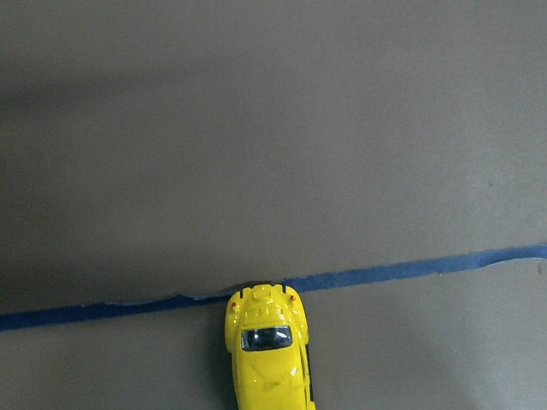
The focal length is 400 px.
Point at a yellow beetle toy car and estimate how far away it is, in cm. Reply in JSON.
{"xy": [267, 337], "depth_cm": 20.6}
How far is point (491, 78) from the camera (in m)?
0.229
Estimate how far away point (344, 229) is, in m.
0.235
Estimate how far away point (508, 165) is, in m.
0.234
